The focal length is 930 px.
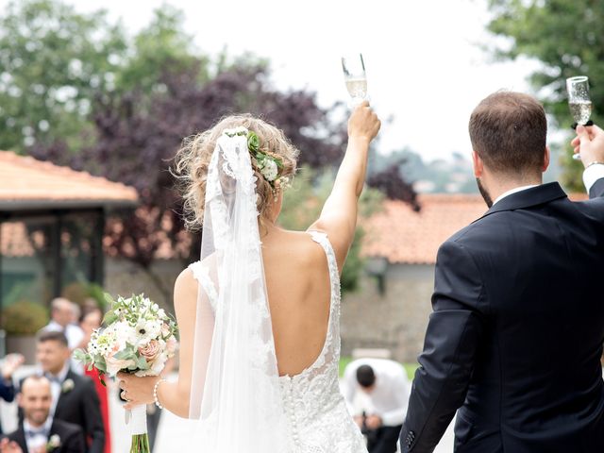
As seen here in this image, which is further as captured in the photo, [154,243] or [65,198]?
[154,243]

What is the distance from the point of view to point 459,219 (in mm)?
32812

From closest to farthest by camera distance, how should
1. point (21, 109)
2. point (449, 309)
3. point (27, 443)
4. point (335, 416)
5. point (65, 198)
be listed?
point (449, 309) < point (335, 416) < point (27, 443) < point (65, 198) < point (21, 109)

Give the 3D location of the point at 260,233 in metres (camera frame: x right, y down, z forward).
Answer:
(-0.14, 0.02, 3.18)

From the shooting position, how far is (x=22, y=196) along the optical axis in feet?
47.3

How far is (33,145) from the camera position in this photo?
2864 centimetres

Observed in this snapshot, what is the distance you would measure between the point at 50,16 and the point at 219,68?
30.3 ft

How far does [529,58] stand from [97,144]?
13.9 m

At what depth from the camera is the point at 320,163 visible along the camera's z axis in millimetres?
25562

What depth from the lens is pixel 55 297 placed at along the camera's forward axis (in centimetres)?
1841

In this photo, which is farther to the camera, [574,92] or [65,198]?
[65,198]

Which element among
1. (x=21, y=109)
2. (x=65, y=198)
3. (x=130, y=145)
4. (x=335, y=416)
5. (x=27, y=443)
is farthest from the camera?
(x=21, y=109)

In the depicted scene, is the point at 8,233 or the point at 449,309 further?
the point at 8,233

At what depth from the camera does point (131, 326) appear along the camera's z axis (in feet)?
11.4

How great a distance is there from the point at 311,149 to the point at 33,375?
1933 cm

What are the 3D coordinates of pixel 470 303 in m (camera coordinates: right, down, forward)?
(0.49, 0.22, 2.68)

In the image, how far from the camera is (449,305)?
2.70m

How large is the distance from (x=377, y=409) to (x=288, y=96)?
18626mm

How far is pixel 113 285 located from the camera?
2933 cm

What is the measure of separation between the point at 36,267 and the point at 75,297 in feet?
11.8

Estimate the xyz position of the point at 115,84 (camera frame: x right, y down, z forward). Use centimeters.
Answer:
(-869, -662, 4319)

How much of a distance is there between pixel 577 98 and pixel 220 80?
2312 cm

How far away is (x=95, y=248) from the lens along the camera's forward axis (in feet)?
63.0
